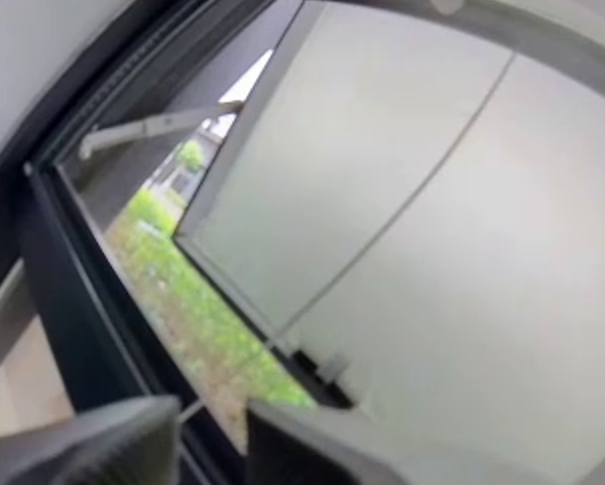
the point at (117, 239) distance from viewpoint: 183.6 centimeters
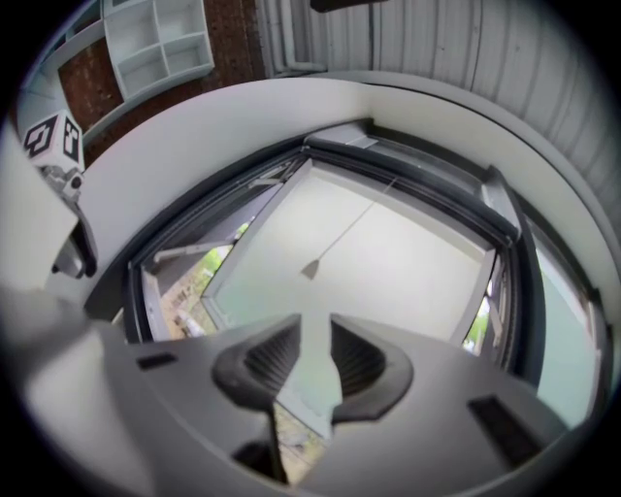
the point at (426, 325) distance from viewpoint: 32.3 centimeters
